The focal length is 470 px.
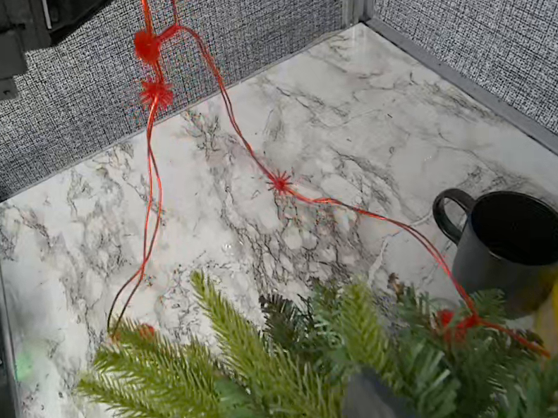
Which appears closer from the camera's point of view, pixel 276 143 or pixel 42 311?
pixel 42 311

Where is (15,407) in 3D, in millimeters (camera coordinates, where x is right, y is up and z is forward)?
(-303, -213, 528)

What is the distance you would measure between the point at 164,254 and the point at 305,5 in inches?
20.35

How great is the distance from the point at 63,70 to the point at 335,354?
63.8 centimetres

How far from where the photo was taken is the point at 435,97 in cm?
76.6

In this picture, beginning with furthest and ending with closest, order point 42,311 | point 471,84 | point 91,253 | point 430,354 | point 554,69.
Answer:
point 471,84 → point 554,69 → point 91,253 → point 42,311 → point 430,354

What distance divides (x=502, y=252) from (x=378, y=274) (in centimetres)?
12.7

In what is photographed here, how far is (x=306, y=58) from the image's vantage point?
844 mm

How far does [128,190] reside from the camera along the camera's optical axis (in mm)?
698

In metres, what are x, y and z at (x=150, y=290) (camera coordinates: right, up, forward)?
(-0.167, -0.095, 0.603)

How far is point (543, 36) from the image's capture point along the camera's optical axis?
669mm

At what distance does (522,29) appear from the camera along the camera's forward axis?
2.251ft

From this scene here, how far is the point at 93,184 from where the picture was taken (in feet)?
2.321

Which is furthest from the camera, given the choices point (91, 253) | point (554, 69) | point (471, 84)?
point (471, 84)

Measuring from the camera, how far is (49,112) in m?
0.711

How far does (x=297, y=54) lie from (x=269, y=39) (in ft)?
0.198

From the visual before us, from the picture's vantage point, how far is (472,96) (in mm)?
763

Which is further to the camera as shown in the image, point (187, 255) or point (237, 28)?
point (237, 28)

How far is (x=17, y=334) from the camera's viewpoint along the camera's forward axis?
0.577 meters

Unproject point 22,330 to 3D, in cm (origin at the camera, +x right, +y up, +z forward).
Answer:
(-32.9, -14.7, 58.0)

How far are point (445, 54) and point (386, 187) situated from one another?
28.6 cm

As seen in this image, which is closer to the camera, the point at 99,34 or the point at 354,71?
the point at 99,34

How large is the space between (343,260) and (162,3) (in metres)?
0.447
